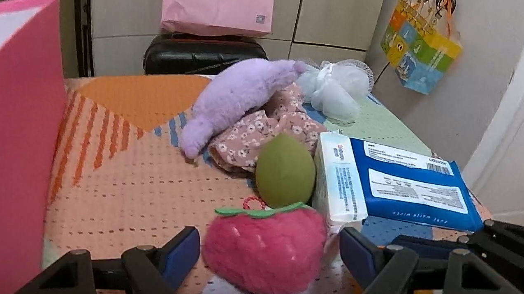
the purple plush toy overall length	4 inches
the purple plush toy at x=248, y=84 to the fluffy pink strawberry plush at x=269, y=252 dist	5 inches
